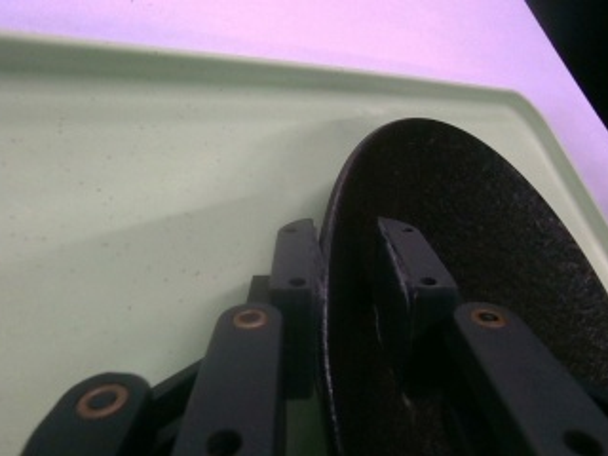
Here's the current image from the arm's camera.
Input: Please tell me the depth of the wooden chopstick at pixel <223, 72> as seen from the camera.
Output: Not in view
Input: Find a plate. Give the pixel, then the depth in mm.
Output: <493, 247>, 182 mm
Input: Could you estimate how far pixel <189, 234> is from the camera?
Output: 118 mm
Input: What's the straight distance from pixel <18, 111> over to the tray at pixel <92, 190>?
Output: 27 mm
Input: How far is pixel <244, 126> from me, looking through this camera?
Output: 146 mm
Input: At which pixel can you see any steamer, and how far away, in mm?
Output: Not in frame
